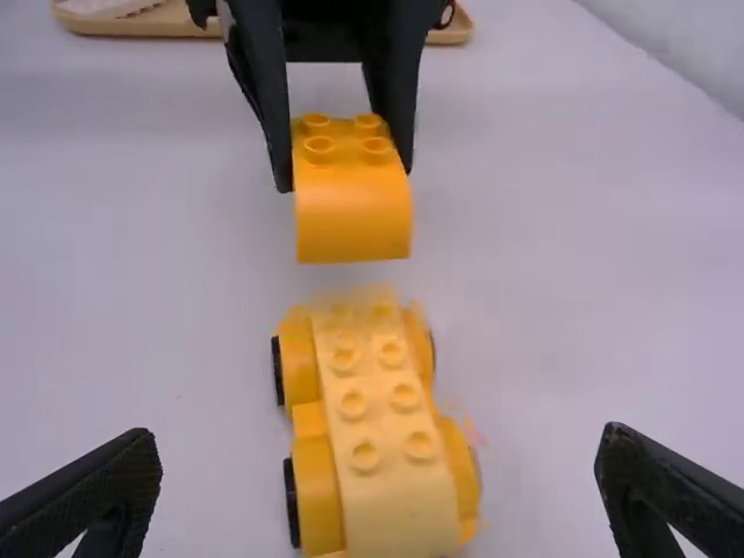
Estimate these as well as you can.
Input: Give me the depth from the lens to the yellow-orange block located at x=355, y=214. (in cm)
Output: 12.1
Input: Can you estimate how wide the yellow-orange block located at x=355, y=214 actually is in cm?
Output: 3.0
